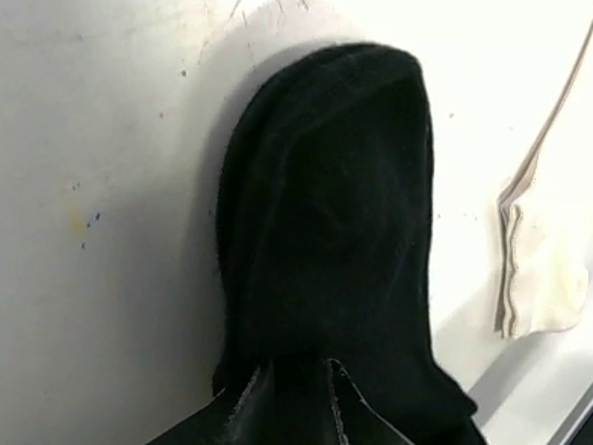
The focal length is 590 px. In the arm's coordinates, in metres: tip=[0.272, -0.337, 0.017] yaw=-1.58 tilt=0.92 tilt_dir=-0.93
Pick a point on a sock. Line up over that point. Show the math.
Sock: at (554, 208)
Going straight down, the gripper lands at: (290, 368)
Error right in the image ~ 0.150 m
Error up in the image ~ 0.017 m
Image right, in the arm's axes = (cos(yaw), sin(yaw)) = (cos(-1.58), sin(-1.58)) = (-0.009, -1.000)
Image up, in the arm's axes = (-sin(yaw), cos(yaw)) = (1.000, -0.009)
Move = error right * image right + error up * image up = 0.150 * (-0.009, -1.000) + 0.017 * (1.000, -0.009) = (0.016, -0.150) m
Target = tip + move = (0.272, -0.337) + (0.016, -0.150) = (0.288, -0.487) m
Distance to move = sqrt(0.016**2 + (-0.150)**2) = 0.151 m
Lined up before the move (within 0.02 m)? 0.151 >= 0.02, so no
